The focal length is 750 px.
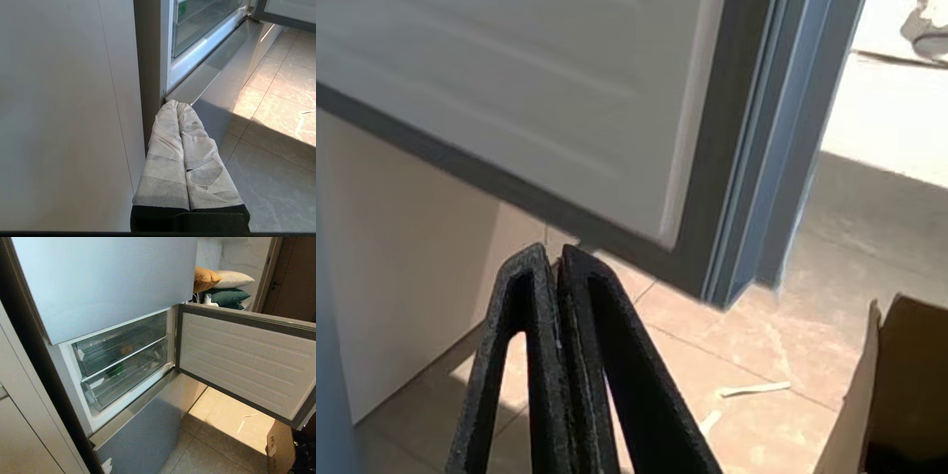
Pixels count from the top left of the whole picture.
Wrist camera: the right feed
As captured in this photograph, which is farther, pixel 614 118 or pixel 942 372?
pixel 942 372

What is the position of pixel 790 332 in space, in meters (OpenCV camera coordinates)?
(0.313, 0.196, 1.603)

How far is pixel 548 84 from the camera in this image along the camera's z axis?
1.488ft

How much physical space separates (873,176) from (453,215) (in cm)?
77.3

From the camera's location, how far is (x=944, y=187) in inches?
20.97

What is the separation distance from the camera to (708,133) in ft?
1.363

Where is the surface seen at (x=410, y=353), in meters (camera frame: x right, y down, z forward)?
(-0.374, 0.195, 1.217)

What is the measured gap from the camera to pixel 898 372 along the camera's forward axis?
3.760 ft

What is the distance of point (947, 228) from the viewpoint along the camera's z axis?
538 mm

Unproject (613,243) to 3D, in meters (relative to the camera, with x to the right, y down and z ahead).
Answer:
(-0.014, 0.004, 0.478)

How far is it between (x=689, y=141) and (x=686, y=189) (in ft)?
0.091

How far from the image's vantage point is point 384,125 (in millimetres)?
571

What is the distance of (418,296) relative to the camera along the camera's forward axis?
3.848ft

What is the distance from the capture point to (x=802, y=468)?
4.343 feet

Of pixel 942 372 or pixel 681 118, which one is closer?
pixel 681 118

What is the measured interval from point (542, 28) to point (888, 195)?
0.264 meters

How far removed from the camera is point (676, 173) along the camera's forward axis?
436 mm

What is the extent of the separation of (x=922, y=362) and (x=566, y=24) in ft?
2.885

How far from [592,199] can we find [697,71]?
107 mm

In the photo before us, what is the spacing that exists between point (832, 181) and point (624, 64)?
208mm
